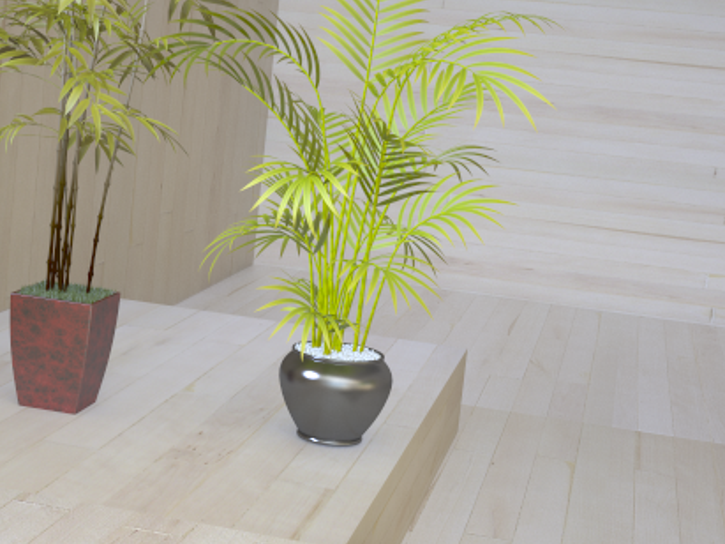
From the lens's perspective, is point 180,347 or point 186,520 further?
point 180,347

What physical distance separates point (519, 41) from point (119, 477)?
15.7 ft

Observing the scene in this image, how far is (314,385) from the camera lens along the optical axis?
11.4 ft

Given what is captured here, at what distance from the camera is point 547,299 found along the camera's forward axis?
25.1 feet

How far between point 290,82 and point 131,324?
326cm

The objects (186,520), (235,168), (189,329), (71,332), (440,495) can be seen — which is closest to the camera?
(186,520)

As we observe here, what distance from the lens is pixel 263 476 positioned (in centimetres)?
326

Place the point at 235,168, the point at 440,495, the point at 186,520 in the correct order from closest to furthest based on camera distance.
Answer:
the point at 186,520 → the point at 440,495 → the point at 235,168

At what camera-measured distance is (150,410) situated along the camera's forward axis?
3677 mm

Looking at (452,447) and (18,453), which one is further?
(452,447)

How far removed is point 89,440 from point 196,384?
66cm

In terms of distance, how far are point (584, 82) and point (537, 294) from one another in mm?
1035

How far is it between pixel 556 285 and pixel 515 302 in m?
0.23

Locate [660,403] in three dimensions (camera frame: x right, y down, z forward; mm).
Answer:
(1046, 463, 5679)

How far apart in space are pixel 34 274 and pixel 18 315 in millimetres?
1373

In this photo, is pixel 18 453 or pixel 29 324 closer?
pixel 18 453

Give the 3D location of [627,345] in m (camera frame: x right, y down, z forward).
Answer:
(1.11, 0.31, 6.76)

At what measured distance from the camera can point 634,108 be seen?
746cm

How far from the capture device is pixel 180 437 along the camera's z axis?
348 centimetres

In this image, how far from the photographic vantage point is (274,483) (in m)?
3.22

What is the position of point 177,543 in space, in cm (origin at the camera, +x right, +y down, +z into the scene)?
(-33, 48, 278)

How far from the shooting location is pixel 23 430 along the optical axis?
3379mm

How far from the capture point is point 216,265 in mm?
7136
